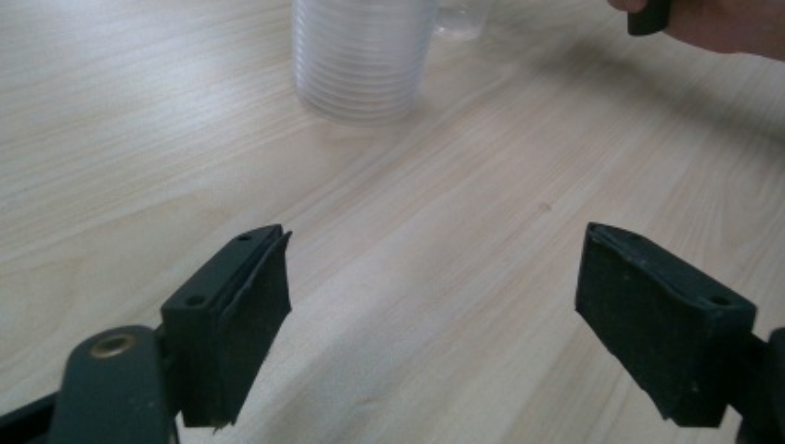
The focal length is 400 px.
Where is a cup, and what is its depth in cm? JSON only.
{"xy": [361, 39], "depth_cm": 17.8}
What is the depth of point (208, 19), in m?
0.25
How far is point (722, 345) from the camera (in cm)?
6.4
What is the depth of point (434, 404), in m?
0.14
